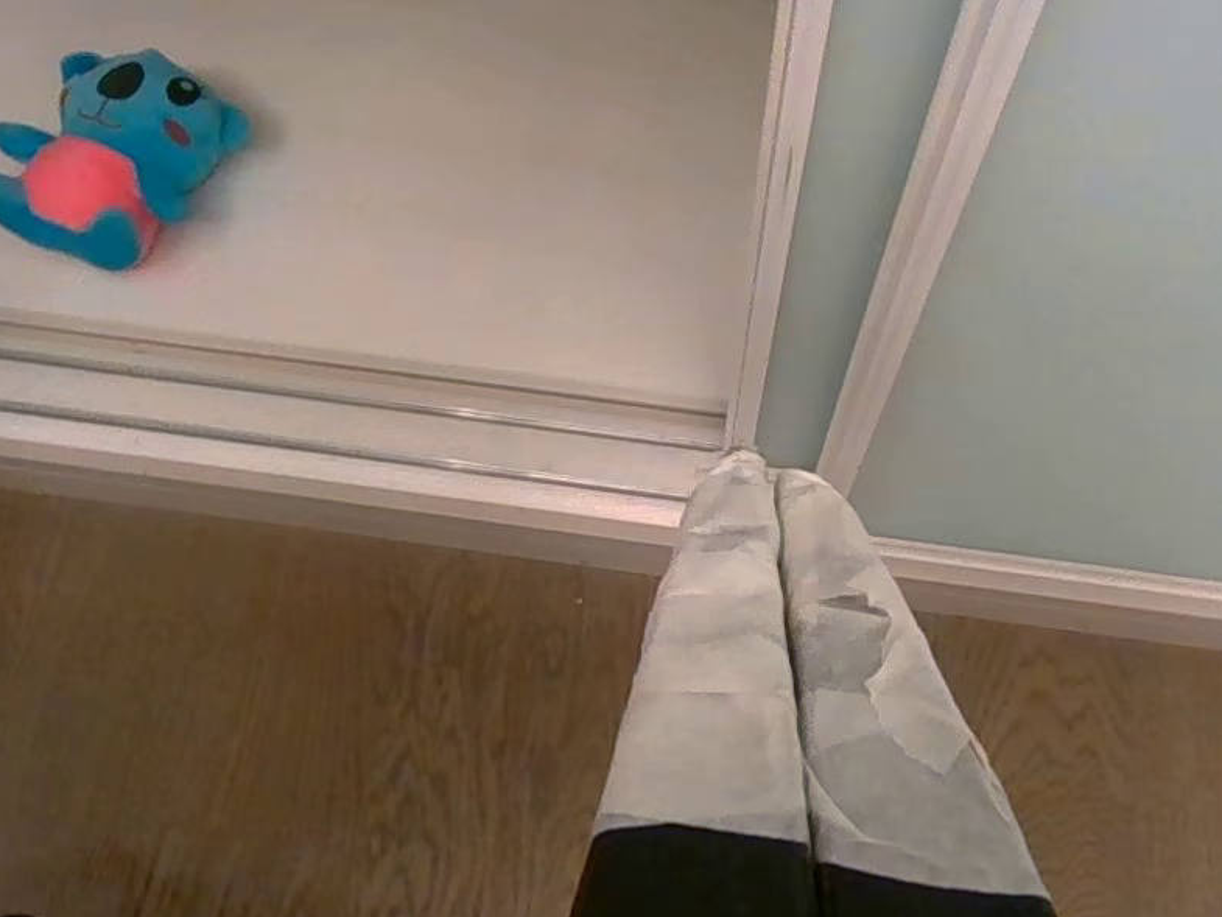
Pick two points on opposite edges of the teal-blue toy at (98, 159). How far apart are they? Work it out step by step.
Real span ≈ 16.7 cm
Opposite edges: (31, 242), (176, 64)
Span in pixels = √((176 − 31)² + (242 − 64)²) = 230 px
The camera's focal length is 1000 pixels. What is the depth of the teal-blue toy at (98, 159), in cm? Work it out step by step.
Depth = focal length × real span ÷ span in pixels = 1000 × 16.7 ÷ 230 = 72.6 cm
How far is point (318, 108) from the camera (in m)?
0.813
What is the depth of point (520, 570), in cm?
76.0
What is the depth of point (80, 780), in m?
0.688
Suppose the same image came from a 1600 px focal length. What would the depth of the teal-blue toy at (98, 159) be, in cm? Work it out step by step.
Depth = focal length × real span ÷ span in pixels = 1600 × 16.7 ÷ 230 = 116.2 cm
